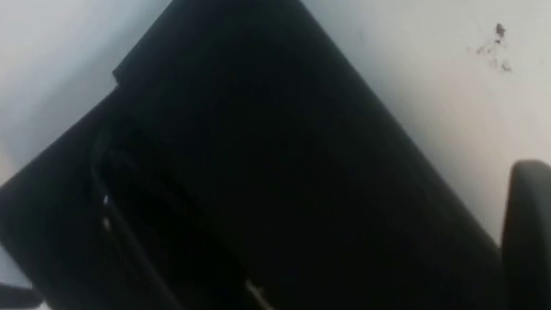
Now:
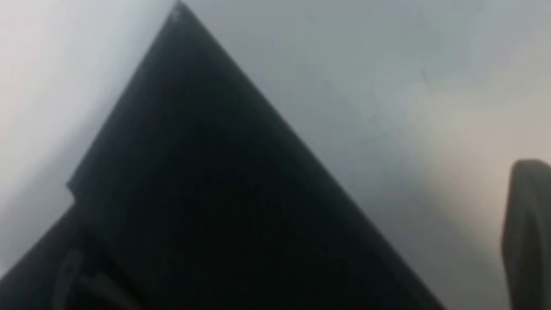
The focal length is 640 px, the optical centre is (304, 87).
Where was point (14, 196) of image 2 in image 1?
[27, 110]
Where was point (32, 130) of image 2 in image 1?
[49, 58]
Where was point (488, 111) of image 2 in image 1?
[404, 60]
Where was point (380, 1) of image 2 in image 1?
out of view
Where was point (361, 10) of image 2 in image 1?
out of view
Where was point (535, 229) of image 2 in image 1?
on the gripper
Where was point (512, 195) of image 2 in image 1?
on the gripper
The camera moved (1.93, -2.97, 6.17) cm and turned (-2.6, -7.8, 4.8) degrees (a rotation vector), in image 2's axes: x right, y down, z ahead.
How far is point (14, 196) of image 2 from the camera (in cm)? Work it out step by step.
Same point in image 1: (27, 110)
Lens distortion: small
Corrected for the turn = (27, 110) rotated by (2.6, 7.8, -4.8) degrees = (127, 99)
Parallax in x = 127 − 14 = 113 px
Pixels from centre = 127 − 304 = -177 px
Depth = (focal length × move right − pixels from centre × move ahead) ÷ parallax = (640 × 1.93 − (-177) × 6.17) ÷ 113 = (1235.2 − (-1092.09)) ÷ 113 = 2327.29 ÷ 113 = 20.6 cm
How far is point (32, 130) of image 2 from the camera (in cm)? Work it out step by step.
Same point in image 1: (49, 58)
Lens distortion: small
Corrected for the turn = (49, 58) rotated by (2.6, 7.8, -4.8) degrees = (142, 48)
Parallax in x = 142 − 32 = 110 px
Pixels from centre = 142 − 304 = -162 px
Depth = (focal length × move right − pixels from centre × move ahead) ÷ parallax = (640 × 1.93 − (-162) × 6.17) ÷ 110 = (1235.2 − (-999.54)) ÷ 110 = 2234.74 ÷ 110 = 20.3 cm
